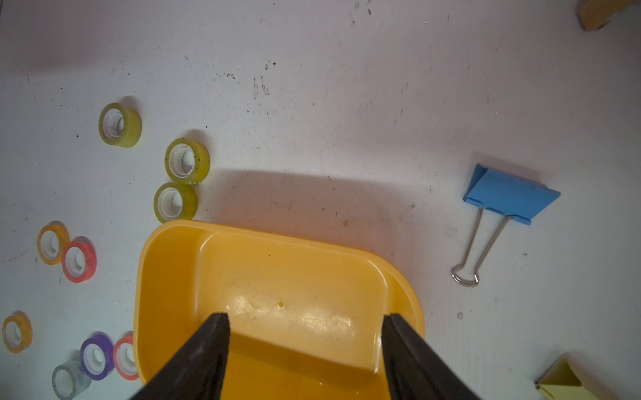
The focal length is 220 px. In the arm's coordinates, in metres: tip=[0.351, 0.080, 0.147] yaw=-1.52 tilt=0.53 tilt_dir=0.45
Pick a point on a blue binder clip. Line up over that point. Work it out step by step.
Blue binder clip: at (512, 196)
Spot straight below the gripper: (343, 256)
Gap right in the image: about 0.139 m
Gap up in the image: about 0.055 m
Image right, in the arm's axes = (cos(yaw), sin(yaw)) = (cos(-1.52), sin(-1.52)) = (0.051, -0.999)
Image up, in the arm's axes = (-sin(yaw), cos(yaw)) = (0.999, 0.051)
Move = gap right * image right + gap up * image up = 0.139 * (0.051, -0.999) + 0.055 * (0.999, 0.051) = (0.062, -0.136) m
Goal = tip + move = (0.351, 0.080) + (0.062, -0.136) = (0.413, -0.056) m
Length of the move = sqrt(0.062^2 + (-0.136)^2) = 0.149 m
Lined up already (within 0.02 m)? 0.149 >= 0.02, so no
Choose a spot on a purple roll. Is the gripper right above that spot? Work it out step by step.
Purple roll: at (96, 349)
Spot straight below the gripper: (343, 256)
Gap right in the image: about -0.336 m
Gap up in the image: about -0.138 m
Image right, in the arm's axes = (cos(yaw), sin(yaw)) = (cos(-1.52), sin(-1.52)) = (0.051, -0.999)
Image up, in the arm's axes = (-sin(yaw), cos(yaw)) = (0.999, 0.051)
Move = gap right * image right + gap up * image up = -0.336 * (0.051, -0.999) + (-0.138) * (0.999, 0.051) = (-0.155, 0.329) m
Goal = tip + move = (0.351, 0.080) + (-0.155, 0.329) = (0.196, 0.409) m
Length of the move = sqrt((-0.155)^2 + 0.329^2) = 0.364 m
Lined up (within 0.02 m)? 0.364 >= 0.02, so no
